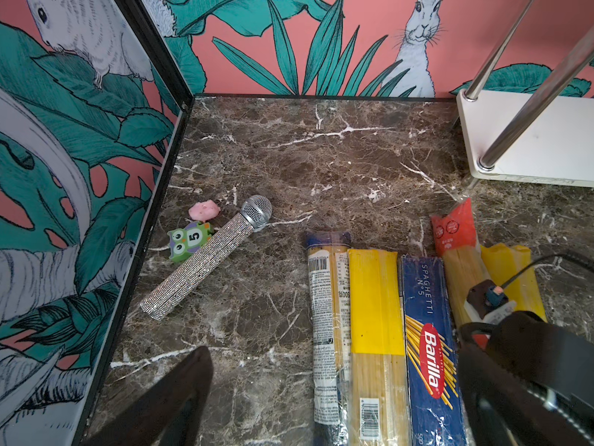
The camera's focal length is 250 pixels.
As seen from the camera, a string stretched from the owl toy to the gripper would run in which direction, right or left? right
Does dragging the owl toy rightward take it away from the middle of the image? no
